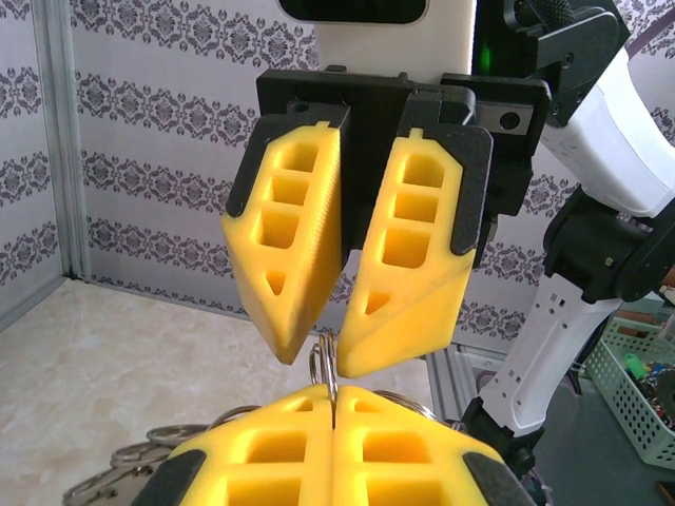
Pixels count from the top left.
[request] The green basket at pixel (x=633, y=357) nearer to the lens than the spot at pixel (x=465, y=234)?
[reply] No.
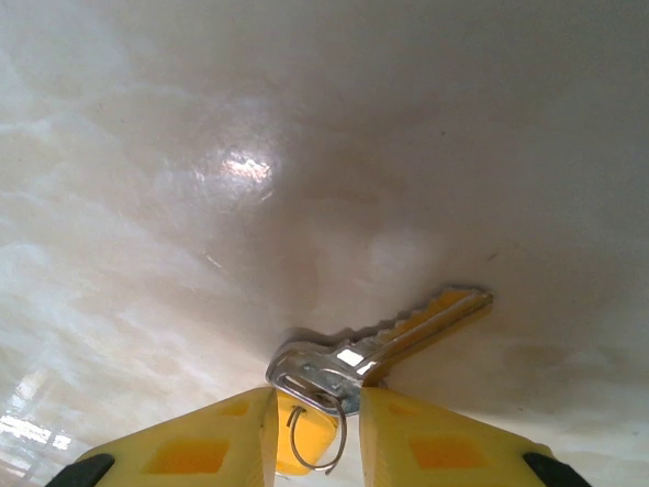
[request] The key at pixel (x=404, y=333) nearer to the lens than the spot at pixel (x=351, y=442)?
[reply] Yes.
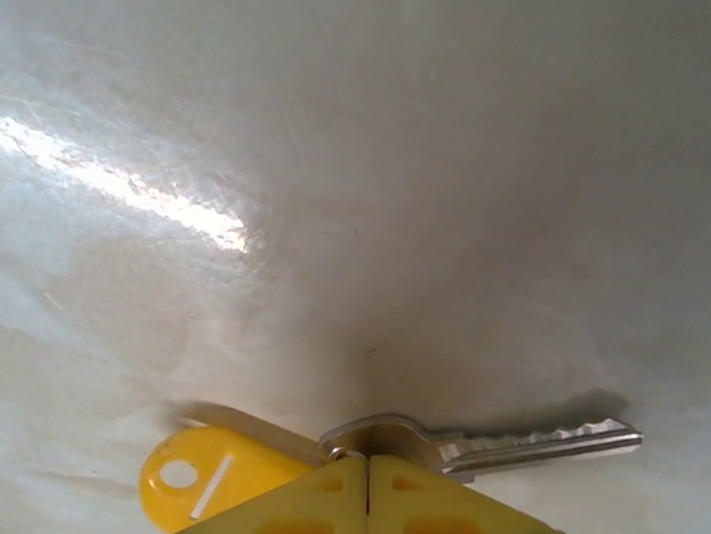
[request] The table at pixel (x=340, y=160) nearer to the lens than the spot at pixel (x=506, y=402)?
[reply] Yes.
